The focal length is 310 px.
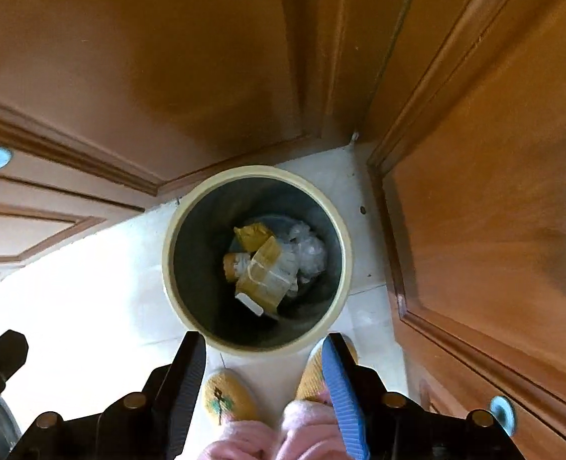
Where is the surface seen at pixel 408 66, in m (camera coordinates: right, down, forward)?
(0.119, -0.156, 0.245)

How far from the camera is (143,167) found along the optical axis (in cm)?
39.4

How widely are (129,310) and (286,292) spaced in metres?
0.364

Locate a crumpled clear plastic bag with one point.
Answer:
[308, 251]

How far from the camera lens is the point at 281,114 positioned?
377mm

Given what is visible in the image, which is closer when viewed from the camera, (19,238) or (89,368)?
(19,238)

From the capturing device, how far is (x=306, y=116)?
1.320ft

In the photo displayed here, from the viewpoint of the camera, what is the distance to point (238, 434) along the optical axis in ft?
1.498

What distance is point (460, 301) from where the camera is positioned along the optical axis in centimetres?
25.8

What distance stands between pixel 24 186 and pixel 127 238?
1.207 ft

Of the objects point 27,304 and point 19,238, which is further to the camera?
point 27,304

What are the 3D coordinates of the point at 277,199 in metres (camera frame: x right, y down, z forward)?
(-0.008, -0.049, 0.488)

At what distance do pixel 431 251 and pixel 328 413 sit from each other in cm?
32.0

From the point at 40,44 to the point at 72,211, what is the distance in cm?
35.2

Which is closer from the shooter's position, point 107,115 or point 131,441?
point 131,441

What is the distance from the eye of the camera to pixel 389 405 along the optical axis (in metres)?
0.071

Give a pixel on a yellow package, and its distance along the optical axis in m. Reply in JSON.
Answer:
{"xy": [264, 272], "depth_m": 0.546}

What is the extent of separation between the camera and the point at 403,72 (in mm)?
261

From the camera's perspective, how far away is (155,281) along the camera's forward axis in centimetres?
61.8
